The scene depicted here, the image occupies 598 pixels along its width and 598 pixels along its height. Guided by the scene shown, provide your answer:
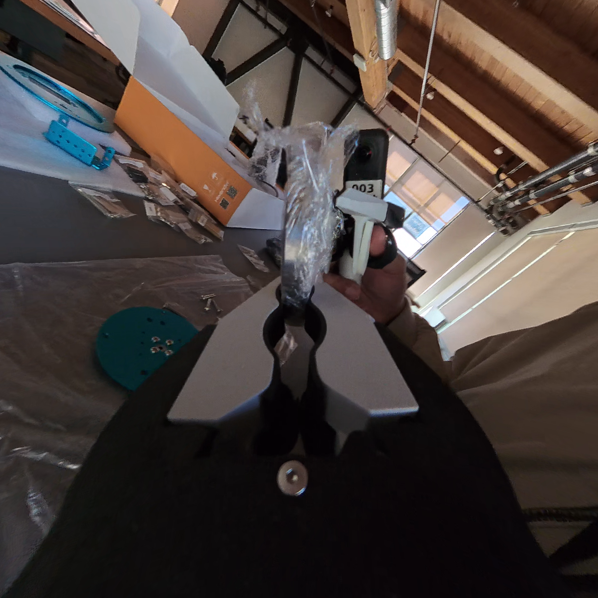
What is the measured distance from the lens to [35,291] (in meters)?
0.163

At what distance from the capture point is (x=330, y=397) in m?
0.070

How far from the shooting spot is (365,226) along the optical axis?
0.616 feet

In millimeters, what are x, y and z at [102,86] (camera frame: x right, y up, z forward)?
(-2398, 2587, 3140)

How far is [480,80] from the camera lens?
369.4cm

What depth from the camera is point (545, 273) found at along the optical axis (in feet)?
10.440

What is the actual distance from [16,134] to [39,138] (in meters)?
0.021

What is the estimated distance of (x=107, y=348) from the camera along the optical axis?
0.538ft

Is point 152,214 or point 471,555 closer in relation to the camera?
point 471,555

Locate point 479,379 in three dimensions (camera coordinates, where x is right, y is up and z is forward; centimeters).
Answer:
(20.2, -9.0, 29.1)

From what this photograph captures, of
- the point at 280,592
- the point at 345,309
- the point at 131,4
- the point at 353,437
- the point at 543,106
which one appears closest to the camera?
the point at 280,592

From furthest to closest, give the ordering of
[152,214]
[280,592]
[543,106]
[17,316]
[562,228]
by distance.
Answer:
[562,228], [543,106], [152,214], [17,316], [280,592]

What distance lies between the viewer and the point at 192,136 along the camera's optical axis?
1.431 ft

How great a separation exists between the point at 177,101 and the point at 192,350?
70.2 centimetres

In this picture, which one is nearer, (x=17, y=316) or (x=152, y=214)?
(x=17, y=316)

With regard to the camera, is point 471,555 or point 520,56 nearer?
point 471,555

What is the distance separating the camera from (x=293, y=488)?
52mm

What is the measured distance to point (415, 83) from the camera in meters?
4.644

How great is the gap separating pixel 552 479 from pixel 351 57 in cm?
673.8

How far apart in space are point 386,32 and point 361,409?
490.1 cm

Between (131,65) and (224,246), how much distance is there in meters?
0.359

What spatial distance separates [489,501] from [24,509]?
0.525 ft

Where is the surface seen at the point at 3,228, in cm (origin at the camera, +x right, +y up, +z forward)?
(-20.5, 4.9, 17.9)
